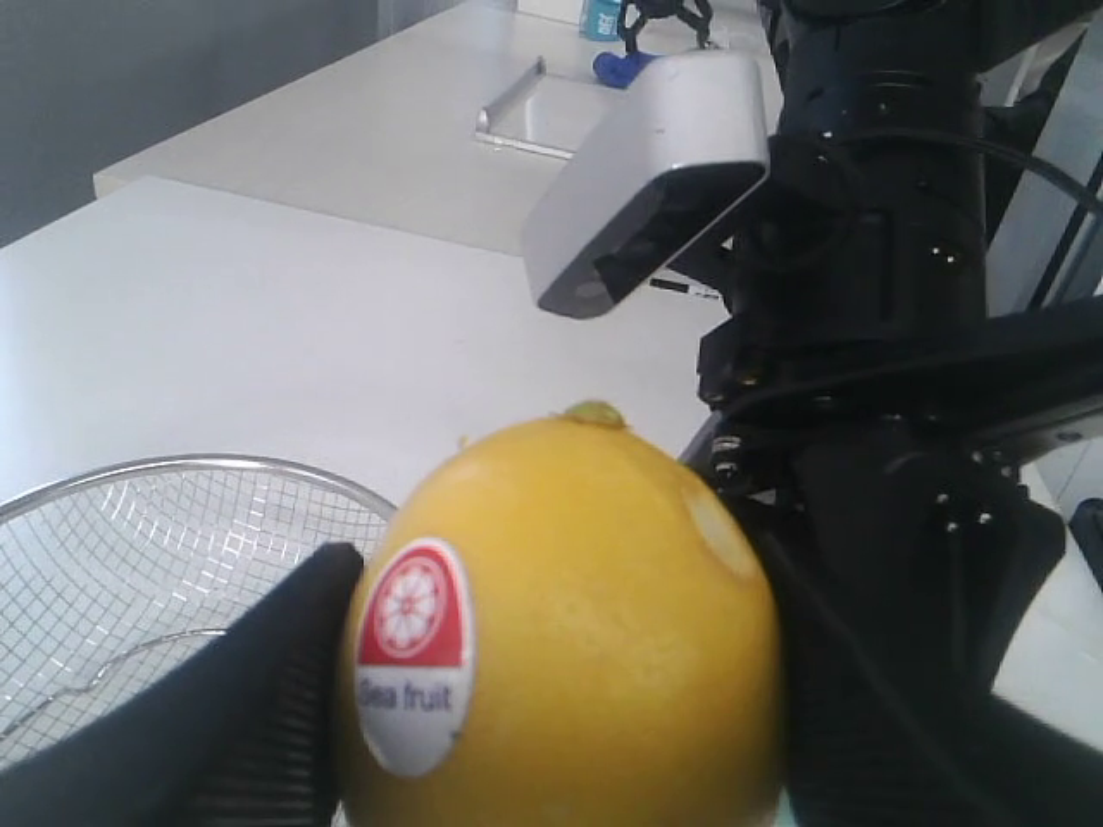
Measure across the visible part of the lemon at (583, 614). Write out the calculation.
Actual size ≈ 4.9 cm
Edges: (348, 614), (774, 614)
Size in pixels = 774 - 348 = 426 px
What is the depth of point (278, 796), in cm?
8.3
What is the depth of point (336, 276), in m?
0.700
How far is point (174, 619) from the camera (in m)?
0.368
